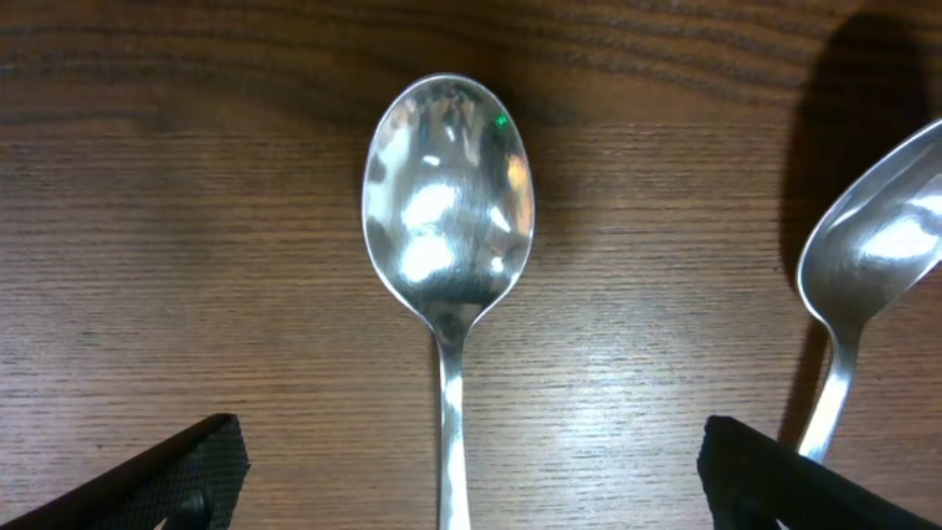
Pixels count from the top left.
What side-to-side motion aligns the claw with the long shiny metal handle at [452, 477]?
0.4 cm left
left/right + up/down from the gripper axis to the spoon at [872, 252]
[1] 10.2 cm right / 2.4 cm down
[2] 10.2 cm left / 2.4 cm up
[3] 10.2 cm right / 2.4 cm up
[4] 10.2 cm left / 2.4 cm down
[3] 10.2 cm right / 2.4 cm up
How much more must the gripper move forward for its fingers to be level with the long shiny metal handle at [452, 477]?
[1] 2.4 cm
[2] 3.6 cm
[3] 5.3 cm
[2] 3.6 cm
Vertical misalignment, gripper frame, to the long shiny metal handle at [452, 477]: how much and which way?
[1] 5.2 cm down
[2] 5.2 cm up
[1] 5.2 cm down
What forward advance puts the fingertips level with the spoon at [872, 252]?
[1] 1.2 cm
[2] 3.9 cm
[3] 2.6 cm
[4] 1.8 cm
[2] 3.9 cm
